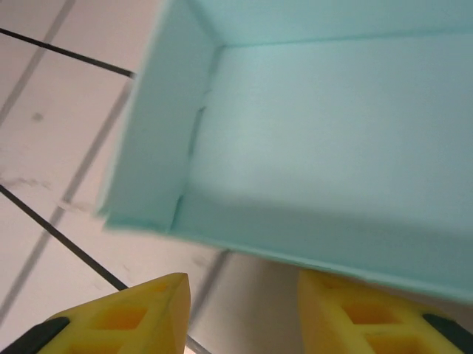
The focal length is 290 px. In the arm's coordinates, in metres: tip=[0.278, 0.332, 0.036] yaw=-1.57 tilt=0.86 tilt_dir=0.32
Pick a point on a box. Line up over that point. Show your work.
Box: pixel (298, 133)
Going straight down, the gripper lands at: (263, 286)
Offset right in the image ~ 0.019 m
Offset up in the image ~ 0.062 m
Image right, in the arm's axes = (cos(yaw), sin(yaw)) = (cos(-1.57), sin(-1.57)) = (0.001, -1.000)
Image up, in the arm's axes = (-sin(yaw), cos(yaw)) = (1.000, 0.001)
Move = offset right * image right + offset up * image up = 0.019 * (0.001, -1.000) + 0.062 * (1.000, 0.001) = (0.062, -0.019) m
Target = tip + move = (0.278, 0.332) + (0.062, -0.019) = (0.340, 0.313) m
Distance to move = sqrt(0.062**2 + (-0.019)**2) = 0.065 m
Lined up already (within 0.02 m)? 0.065 >= 0.02, so no
